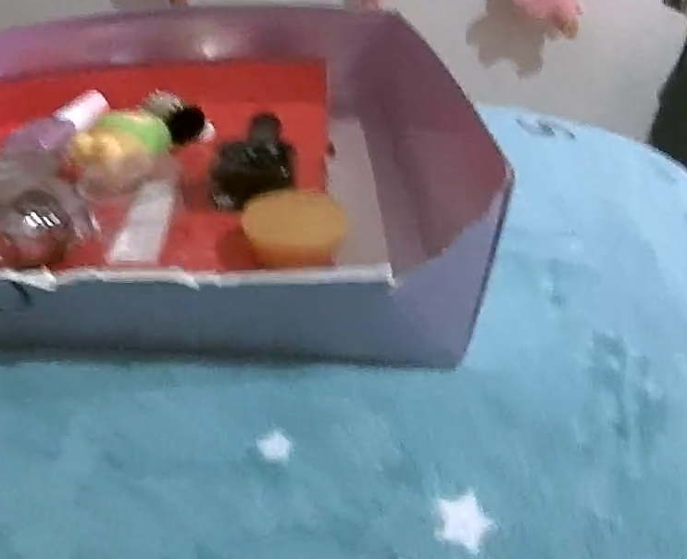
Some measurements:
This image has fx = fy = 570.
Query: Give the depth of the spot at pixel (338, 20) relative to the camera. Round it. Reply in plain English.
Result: The camera is 0.31 m from the spot at pixel (338, 20).
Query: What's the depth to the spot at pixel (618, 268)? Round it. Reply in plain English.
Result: I'd say 0.24 m.
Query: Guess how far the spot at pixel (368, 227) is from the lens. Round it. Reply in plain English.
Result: Roughly 0.24 m from the viewpoint.
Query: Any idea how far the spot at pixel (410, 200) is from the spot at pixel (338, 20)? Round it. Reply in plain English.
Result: Close to 0.13 m.
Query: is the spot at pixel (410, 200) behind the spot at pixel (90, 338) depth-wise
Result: Yes
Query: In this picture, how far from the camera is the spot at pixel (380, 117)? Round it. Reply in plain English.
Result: Somewhere near 0.33 m.
